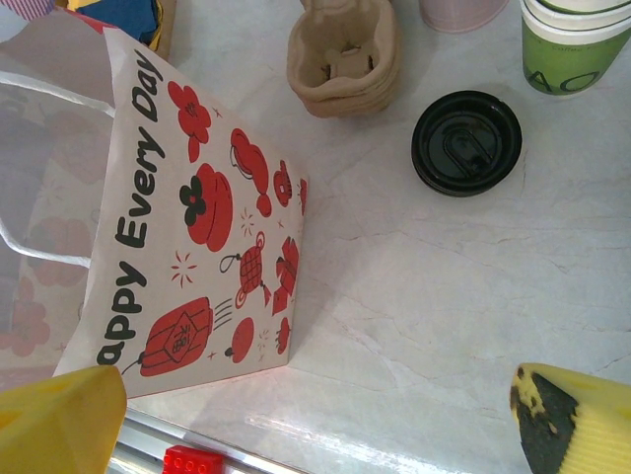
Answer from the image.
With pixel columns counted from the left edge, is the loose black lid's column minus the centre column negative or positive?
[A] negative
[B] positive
[B]
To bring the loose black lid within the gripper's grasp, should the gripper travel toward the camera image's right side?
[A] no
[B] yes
[B]
